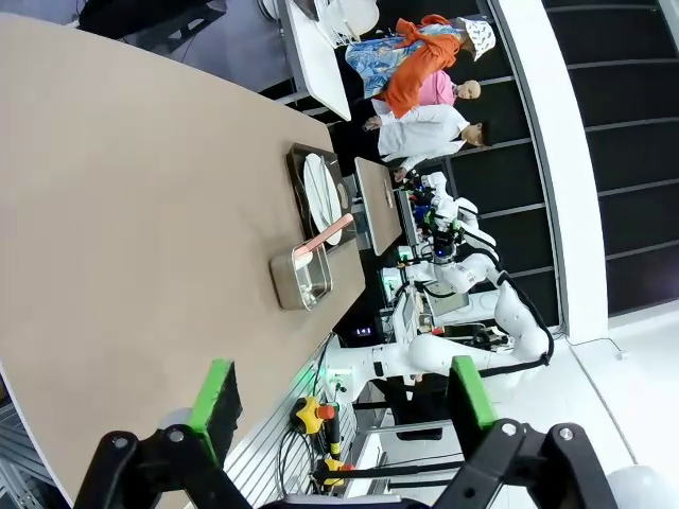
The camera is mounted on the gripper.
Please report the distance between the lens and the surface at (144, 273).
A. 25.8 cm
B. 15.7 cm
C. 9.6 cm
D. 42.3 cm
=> D.
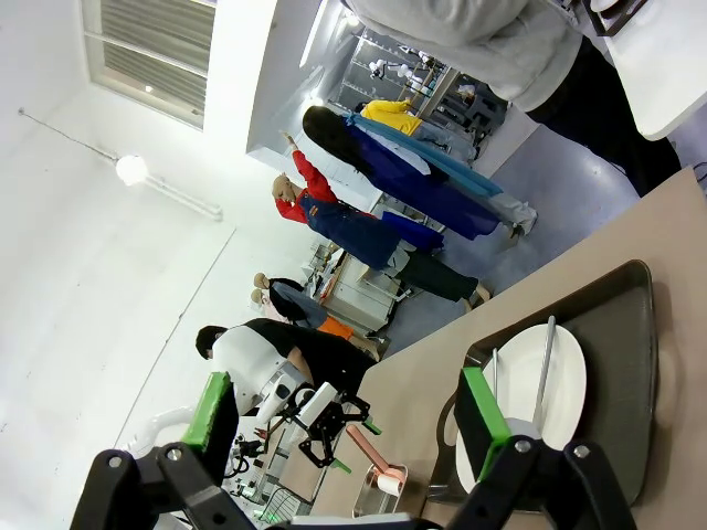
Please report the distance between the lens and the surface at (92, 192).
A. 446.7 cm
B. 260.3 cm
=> A.
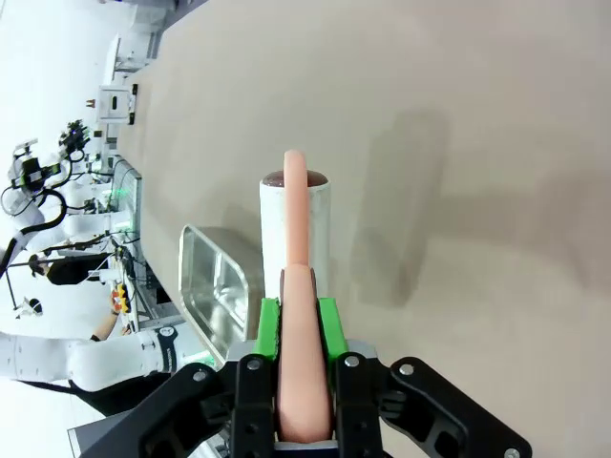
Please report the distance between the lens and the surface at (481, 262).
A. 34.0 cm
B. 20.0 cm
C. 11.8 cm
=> B.
